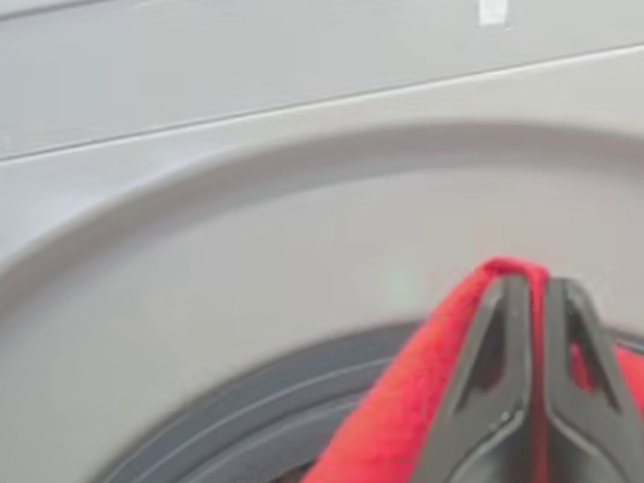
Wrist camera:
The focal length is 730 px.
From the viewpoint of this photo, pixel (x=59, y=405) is 22.7 centimeters away.
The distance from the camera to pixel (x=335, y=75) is 19.8 centimeters.
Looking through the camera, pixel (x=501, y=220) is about 19.9 centimeters away.
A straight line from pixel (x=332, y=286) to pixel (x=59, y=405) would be 8.2 centimeters long.
